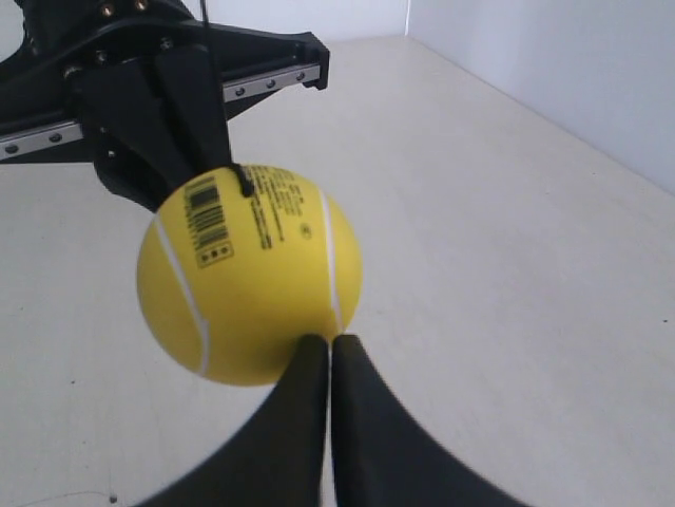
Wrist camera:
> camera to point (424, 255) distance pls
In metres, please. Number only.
0.403
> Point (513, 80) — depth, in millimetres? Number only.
656
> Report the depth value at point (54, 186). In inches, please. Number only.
19.2
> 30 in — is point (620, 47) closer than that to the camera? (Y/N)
Y.
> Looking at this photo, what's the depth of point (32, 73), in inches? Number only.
6.6
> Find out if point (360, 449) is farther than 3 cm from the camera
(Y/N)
Y.
